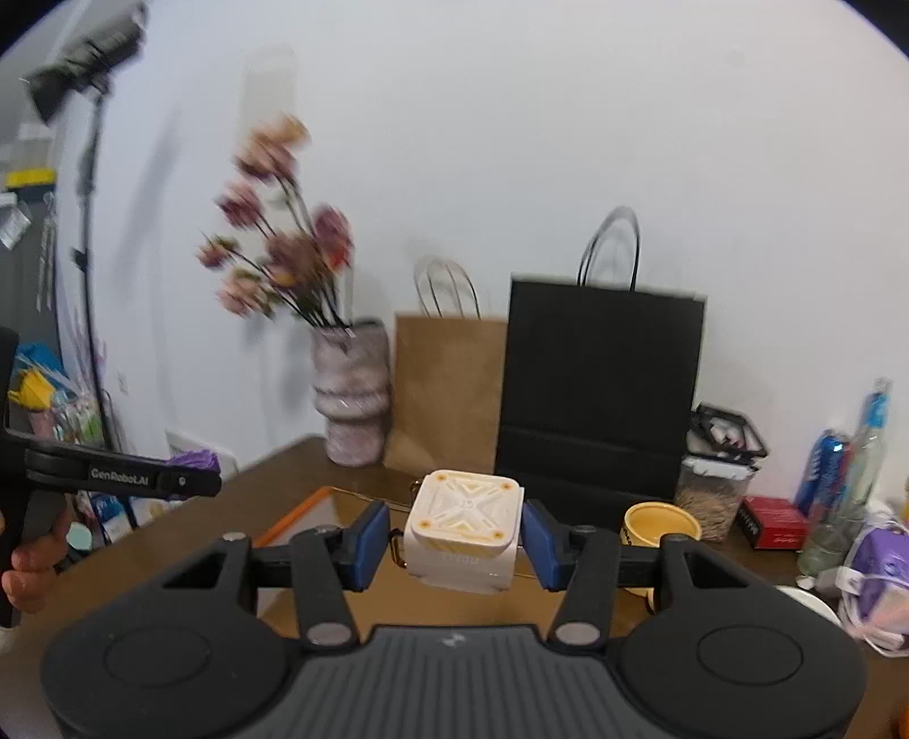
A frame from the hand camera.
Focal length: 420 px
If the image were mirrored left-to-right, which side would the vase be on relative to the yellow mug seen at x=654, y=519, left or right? right
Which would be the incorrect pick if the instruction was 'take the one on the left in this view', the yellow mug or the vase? the yellow mug
